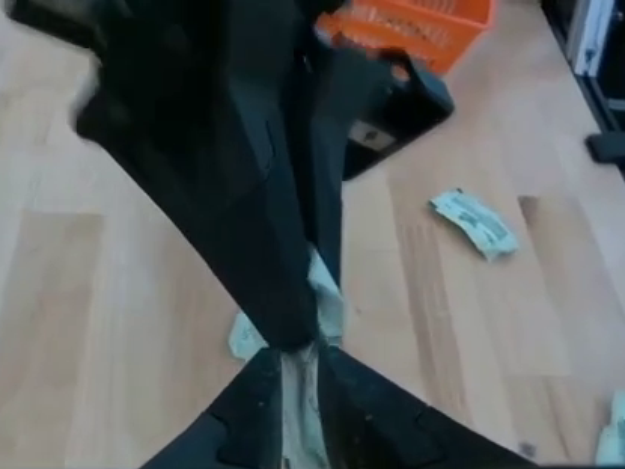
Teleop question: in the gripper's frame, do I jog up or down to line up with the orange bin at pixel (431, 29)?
The gripper should go up.
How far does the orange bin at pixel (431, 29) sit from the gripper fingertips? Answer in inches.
Estimated at 13.3 in.
